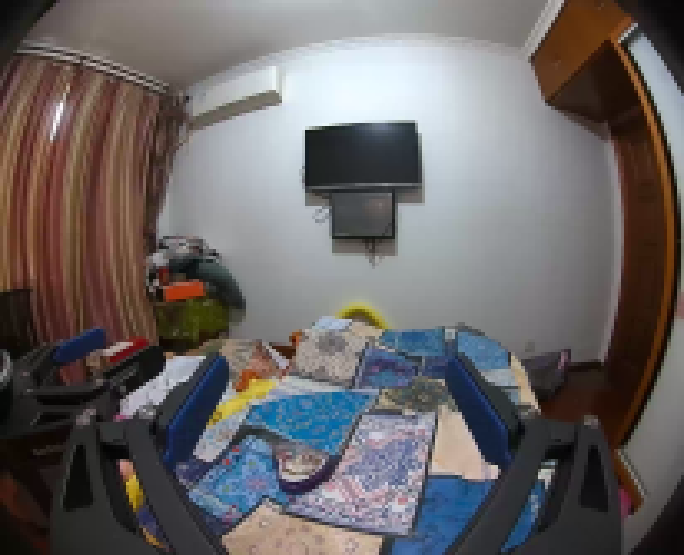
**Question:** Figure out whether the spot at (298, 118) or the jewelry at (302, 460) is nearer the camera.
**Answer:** The jewelry at (302, 460) is closer.

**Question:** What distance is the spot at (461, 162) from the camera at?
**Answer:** 1.42 m, roughly.

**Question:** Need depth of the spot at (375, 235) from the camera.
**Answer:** The depth is 1.56 m.

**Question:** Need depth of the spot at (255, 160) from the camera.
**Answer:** Roughly 1.76 m from the viewpoint.

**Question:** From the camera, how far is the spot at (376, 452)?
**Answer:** 0.37 m, roughly.

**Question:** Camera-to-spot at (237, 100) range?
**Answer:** Roughly 1.59 m from the viewpoint.

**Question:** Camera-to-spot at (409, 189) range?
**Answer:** Approximately 1.54 m.

